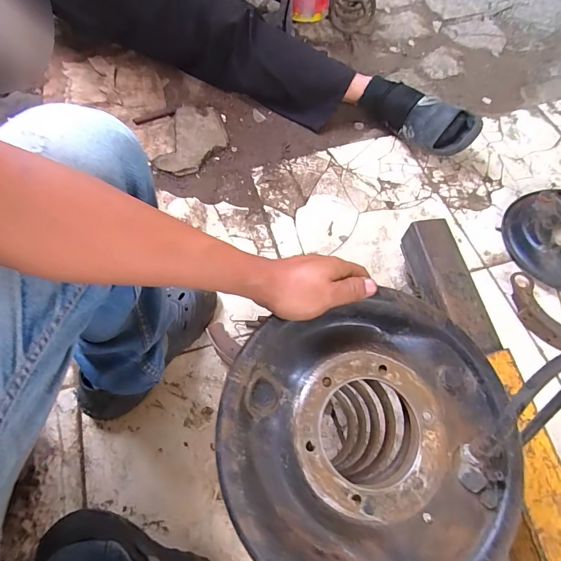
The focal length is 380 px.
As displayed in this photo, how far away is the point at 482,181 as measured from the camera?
872 millimetres

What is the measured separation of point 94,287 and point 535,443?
1.761 ft

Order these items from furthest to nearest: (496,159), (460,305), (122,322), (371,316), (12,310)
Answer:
1. (496,159)
2. (460,305)
3. (122,322)
4. (371,316)
5. (12,310)

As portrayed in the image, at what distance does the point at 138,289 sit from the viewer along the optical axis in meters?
0.45

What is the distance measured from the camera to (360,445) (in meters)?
0.57

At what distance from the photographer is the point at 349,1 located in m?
1.11

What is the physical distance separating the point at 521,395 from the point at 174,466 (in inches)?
19.91

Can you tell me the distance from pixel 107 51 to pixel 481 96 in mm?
1025

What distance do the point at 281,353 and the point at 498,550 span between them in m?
0.24

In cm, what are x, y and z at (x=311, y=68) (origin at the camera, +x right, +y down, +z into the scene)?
(7.1, -49.5, 84.9)

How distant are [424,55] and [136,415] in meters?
1.18

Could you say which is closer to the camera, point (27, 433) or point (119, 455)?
point (27, 433)

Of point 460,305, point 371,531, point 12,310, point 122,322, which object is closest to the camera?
point 12,310

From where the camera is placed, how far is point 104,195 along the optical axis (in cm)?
26.8

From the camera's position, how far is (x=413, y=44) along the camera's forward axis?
1101mm

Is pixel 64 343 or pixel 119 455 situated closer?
pixel 64 343

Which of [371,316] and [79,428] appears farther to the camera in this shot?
[79,428]

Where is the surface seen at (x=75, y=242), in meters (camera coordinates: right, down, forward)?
(-0.144, -0.027, 0.260)

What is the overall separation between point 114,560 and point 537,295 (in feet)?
2.63

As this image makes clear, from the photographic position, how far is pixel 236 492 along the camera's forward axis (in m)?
0.32

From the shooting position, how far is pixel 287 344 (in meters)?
0.37

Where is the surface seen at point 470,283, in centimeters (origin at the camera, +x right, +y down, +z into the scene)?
(28.7, 0.3, 57.7)

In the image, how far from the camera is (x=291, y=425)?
34.9 centimetres
